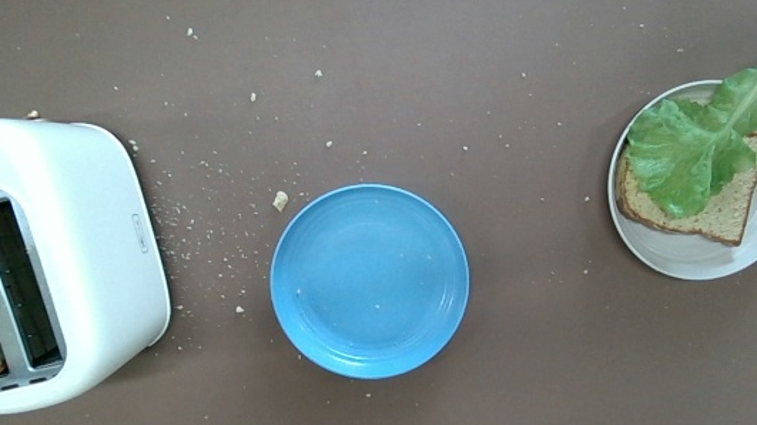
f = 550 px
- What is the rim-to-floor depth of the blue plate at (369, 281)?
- 1.6 centimeters
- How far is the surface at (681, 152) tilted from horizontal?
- 17°
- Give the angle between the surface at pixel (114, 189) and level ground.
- 89°
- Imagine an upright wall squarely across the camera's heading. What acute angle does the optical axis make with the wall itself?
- 5°
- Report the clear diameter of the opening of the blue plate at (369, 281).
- 18.4 centimeters
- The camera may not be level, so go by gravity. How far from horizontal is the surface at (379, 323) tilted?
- 2°
